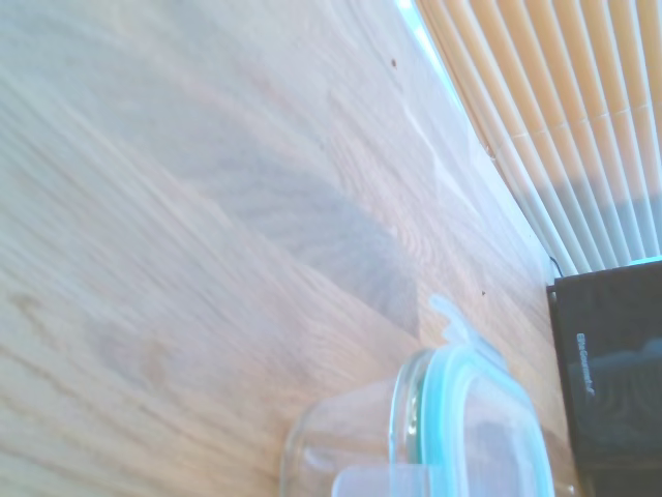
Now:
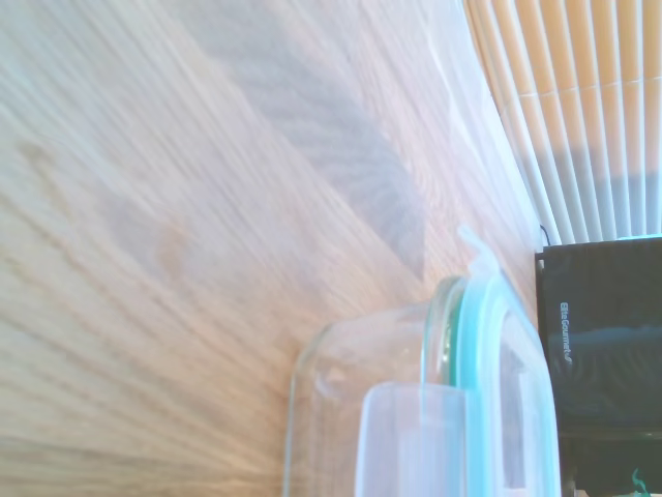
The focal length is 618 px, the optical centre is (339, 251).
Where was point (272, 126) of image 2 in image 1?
[247, 226]
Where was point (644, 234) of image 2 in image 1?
[658, 254]
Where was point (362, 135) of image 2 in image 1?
[341, 212]
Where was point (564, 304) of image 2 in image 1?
[580, 335]
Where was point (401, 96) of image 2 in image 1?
[380, 167]
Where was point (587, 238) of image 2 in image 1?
[600, 262]
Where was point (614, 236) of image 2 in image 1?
[628, 257]
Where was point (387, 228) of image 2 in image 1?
[374, 295]
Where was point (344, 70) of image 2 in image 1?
[318, 158]
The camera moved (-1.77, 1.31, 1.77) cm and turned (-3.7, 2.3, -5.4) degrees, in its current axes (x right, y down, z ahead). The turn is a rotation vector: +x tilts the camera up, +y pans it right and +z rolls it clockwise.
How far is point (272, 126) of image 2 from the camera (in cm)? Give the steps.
Same point in image 1: (247, 226)
Lens distortion: small
With the camera's turn undone = (247, 226) rotated by (3.7, -2.3, 5.4) degrees = (226, 176)
Shift in y = 176 - 126 = 50 px
Pixels from centre = 176 - 251 = -75 px
Depth = (focal length × move down - pixels from centre × move ahead) / shift = (618 × 1.31 - (-75) × 1.77) / 50 = (809.58 - (-132.75)) / 50 = 942.33 / 50 = 18.8 cm
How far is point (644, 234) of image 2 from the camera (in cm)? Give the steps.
Same point in image 1: (658, 254)
Lens distortion: small
With the camera's turn undone = (658, 254) rotated by (3.7, -2.3, 5.4) degrees = (628, 243)
Shift in x = 628 - 644 = -16 px
Pixels from centre = 628 - 339 = 289 px
Depth = (focal length × move right - pixels from centre × move ahead) / shift = (618 × (-1.77) - 289 × 1.77) / (-16) = (-1093.86 - 511.53) / (-16) = -1605.39 / (-16) = 100.3 cm
